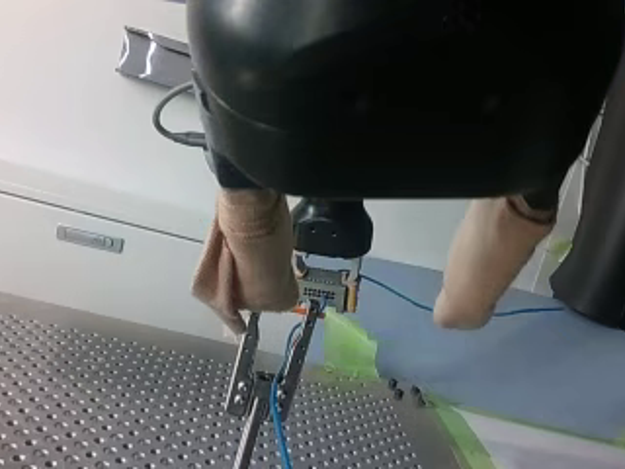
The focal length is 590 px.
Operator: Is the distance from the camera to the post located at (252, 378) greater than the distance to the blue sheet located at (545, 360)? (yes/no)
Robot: No
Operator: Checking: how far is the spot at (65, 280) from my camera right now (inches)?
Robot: 43.1 in
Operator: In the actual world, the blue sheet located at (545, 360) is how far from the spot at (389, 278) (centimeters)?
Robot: 31.6 cm
